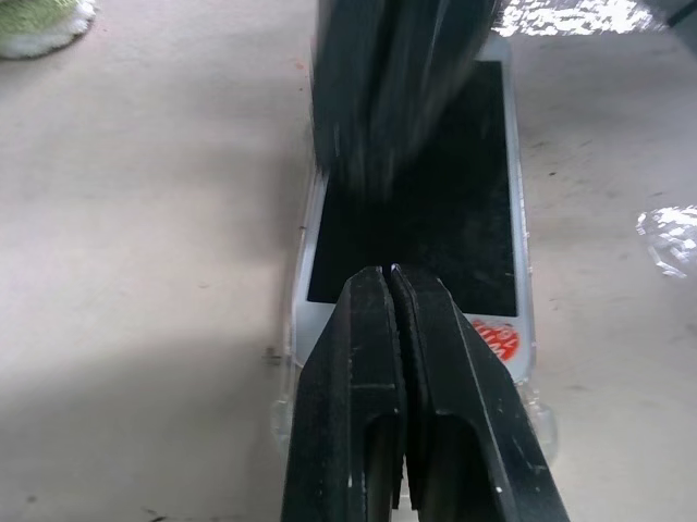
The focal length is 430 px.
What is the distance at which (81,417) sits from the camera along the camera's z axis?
9.9 centimetres

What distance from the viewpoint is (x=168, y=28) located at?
18.6 centimetres

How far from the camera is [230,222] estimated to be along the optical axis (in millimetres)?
129

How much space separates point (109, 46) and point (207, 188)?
0.099 meters

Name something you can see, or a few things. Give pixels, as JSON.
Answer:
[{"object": "clear plastic phone case", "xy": [522, 376]}]

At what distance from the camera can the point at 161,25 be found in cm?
18.7

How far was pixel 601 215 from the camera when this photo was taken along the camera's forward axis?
0.133m

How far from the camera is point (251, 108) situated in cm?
15.7

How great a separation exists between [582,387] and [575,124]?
0.325ft

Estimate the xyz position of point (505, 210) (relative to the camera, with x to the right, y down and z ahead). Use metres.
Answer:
(0.043, -0.015, 0.119)

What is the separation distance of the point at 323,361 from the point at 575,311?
0.269ft

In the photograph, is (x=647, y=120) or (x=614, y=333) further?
(x=647, y=120)

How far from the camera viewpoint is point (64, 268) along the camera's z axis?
0.120 meters

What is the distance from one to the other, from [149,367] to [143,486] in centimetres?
2.7

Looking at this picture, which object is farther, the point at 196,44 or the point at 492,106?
the point at 196,44

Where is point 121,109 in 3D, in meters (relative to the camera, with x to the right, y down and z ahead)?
(-0.084, -0.057, 0.157)

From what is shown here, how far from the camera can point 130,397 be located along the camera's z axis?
0.101m

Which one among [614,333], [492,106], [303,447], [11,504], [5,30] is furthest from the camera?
[5,30]
